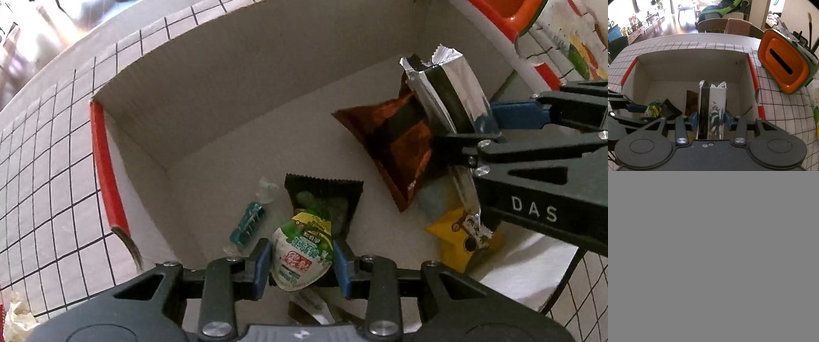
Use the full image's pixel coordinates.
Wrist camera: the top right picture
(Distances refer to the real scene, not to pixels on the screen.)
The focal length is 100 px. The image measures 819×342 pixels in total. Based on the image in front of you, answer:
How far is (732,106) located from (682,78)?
151 millimetres

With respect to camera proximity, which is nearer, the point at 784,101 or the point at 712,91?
the point at 712,91

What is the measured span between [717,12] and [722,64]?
4.974ft

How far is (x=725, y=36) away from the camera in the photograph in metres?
0.41

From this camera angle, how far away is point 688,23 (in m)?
2.40

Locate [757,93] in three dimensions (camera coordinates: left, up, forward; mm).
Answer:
(-71, -6, 140)

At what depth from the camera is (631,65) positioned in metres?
0.17

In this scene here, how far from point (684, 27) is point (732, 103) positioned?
274.6 centimetres

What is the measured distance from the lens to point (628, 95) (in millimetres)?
164

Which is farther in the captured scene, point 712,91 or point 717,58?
point 717,58

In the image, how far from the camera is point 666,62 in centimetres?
21.5

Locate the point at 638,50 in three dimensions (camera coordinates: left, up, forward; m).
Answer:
(0.395, 0.216, 0.396)

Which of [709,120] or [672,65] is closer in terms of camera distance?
[709,120]

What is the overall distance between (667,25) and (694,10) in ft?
3.32

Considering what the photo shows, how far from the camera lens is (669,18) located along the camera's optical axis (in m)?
2.89

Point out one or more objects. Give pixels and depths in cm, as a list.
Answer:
- wooden chair (712, 25): 53.6 cm
- pink towel (736, 27): 50.7 cm
- low sideboard (642, 28): 193.6 cm
- tabletop (779, 105): 22.9 cm
- sofa (732, 15): 126.6 cm

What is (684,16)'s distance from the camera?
9.074ft

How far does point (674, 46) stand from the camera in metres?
0.38
